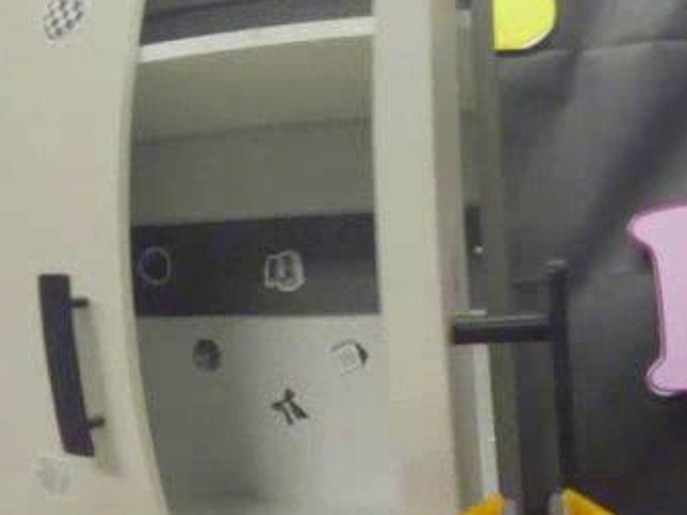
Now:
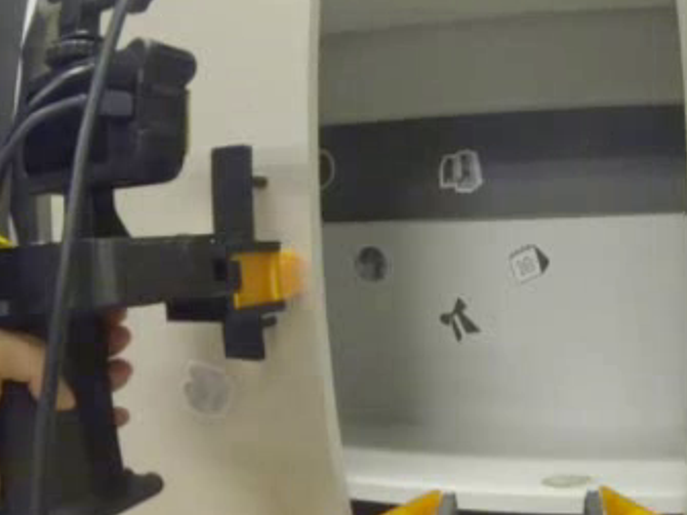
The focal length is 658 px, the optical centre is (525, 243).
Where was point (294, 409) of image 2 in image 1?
[128, 493]
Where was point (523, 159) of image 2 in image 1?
[341, 259]
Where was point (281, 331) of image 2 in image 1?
[110, 432]
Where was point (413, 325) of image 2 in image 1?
[247, 412]
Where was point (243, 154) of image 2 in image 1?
[64, 281]
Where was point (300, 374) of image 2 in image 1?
[129, 470]
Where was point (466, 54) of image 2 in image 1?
[284, 156]
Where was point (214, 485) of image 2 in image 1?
out of view
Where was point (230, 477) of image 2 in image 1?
out of view
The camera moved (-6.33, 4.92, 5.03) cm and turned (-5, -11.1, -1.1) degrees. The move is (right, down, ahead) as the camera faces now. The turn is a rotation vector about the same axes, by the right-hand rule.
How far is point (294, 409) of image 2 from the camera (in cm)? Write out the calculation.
Same point in image 1: (128, 493)
Lens distortion: too large to triangulate
Depth by eye ≈ 41.1 cm
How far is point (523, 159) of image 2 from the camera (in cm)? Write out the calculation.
Same point in image 1: (341, 259)
Lens distortion: too large to triangulate
Depth by eye ≈ 65.8 cm
